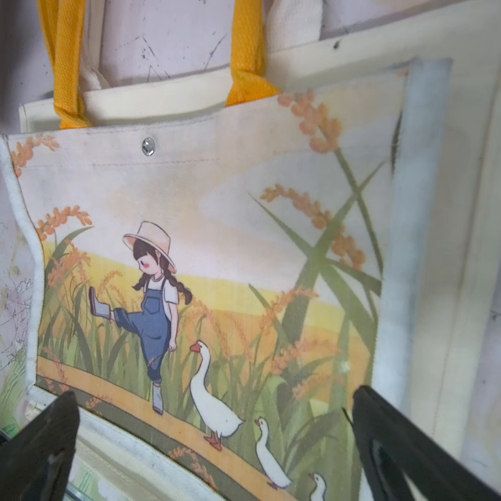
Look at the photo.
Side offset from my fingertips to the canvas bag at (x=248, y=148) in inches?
Right by 0.7 inches.

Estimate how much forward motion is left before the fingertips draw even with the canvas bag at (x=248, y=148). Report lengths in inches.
3.8 inches.

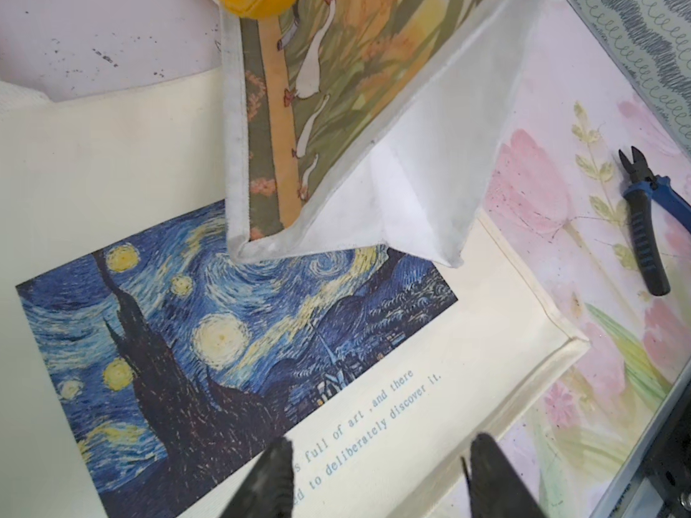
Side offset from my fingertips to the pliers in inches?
Right by 10.8 inches.

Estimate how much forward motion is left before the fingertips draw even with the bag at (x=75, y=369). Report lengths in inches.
4.0 inches.

